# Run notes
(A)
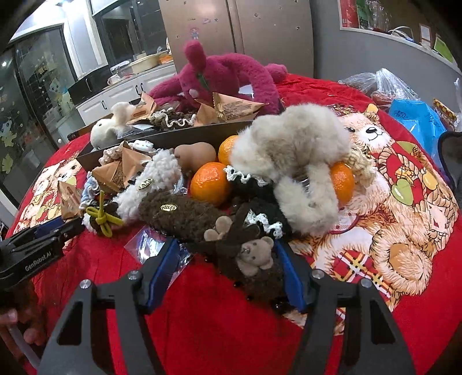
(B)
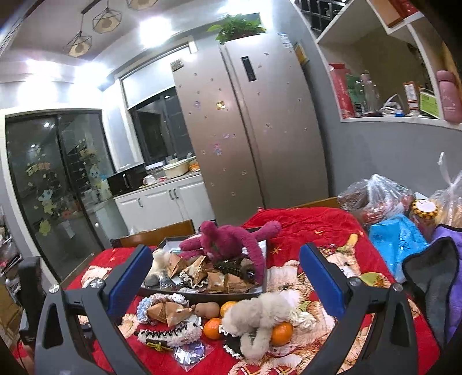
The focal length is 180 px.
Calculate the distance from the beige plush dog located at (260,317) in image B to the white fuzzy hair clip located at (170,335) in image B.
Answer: 6.0 inches
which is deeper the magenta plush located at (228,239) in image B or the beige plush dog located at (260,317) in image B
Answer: The magenta plush lies farther out.
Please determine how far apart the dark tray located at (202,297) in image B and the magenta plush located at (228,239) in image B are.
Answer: About 5.1 inches apart.
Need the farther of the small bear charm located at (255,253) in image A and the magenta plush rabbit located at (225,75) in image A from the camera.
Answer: The magenta plush rabbit is more distant.
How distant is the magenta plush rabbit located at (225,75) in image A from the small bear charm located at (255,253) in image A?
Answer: Roughly 9.4 inches in a straight line.
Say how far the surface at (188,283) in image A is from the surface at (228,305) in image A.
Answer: roughly 1.3 inches
